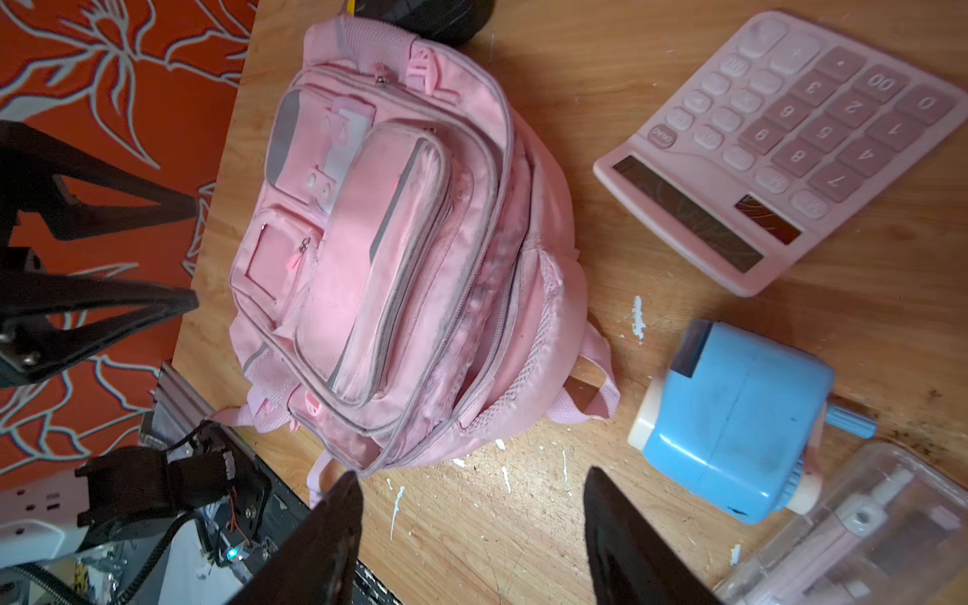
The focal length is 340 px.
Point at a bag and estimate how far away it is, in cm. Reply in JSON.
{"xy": [411, 330], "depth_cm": 25.2}
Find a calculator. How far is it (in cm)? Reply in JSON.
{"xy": [801, 118], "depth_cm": 19.2}
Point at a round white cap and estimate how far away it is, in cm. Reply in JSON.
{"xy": [647, 417], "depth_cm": 18.7}
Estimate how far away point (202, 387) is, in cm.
55.9
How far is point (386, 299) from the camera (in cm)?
26.0
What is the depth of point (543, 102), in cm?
30.0
